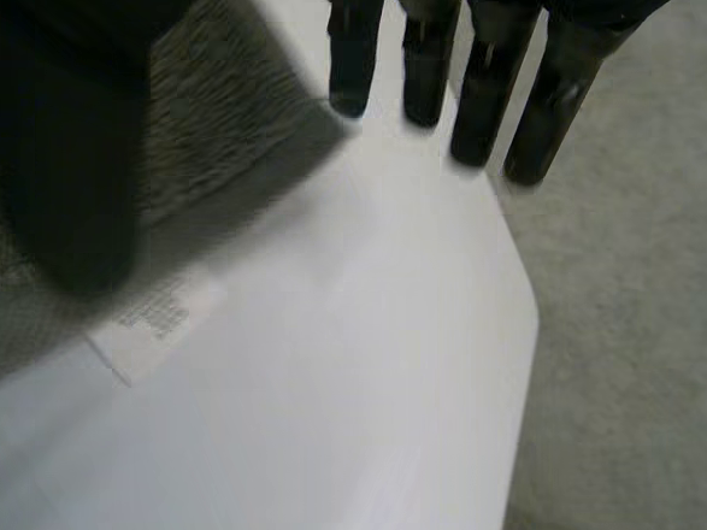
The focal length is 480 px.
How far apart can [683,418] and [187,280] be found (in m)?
0.669

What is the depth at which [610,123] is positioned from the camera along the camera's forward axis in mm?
506

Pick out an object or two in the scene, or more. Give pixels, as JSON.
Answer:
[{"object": "small white label", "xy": [157, 325]}]

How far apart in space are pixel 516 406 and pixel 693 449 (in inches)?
13.29

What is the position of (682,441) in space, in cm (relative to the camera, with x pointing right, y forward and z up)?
(42.1, 61.4, -22.7)

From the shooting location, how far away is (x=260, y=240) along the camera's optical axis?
8.17 inches

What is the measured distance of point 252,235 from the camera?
0.204 meters

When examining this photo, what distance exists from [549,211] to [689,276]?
0.164m

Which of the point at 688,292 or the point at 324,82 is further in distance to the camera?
the point at 688,292

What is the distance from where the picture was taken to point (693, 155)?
1.601 ft

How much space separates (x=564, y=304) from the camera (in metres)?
0.606

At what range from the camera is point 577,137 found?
0.524m

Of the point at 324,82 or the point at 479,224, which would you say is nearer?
the point at 324,82

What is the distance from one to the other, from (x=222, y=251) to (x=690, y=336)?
586 mm

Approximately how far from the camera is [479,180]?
0.535 metres

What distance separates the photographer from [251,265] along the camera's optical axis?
0.200m

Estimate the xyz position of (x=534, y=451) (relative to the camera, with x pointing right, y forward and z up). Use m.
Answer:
(0.274, 0.723, -0.283)
